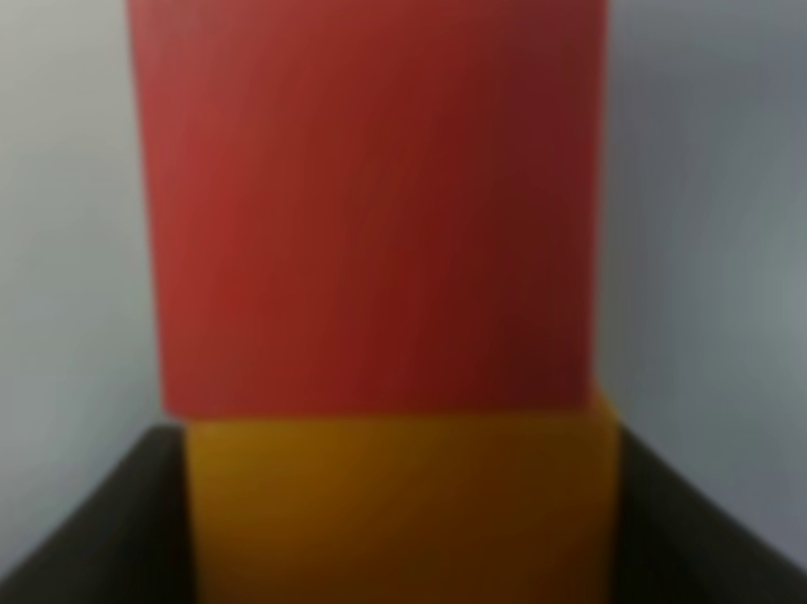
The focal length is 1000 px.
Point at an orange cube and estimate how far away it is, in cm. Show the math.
Location: (401, 513)
Opposite edges: (192, 531), (615, 508)
Span in the image = √((615 − 192)² + (531 − 508)²) = 424 px
Real span ≈ 4.2 cm
Depth = focal length × real span ÷ span in the image = 1000 × 4.2 ÷ 424 = 9.9 cm
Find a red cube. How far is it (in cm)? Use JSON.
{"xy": [367, 180], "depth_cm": 8.8}
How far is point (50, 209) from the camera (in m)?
0.117
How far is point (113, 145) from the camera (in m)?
0.116
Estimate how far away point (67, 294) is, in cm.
12.0
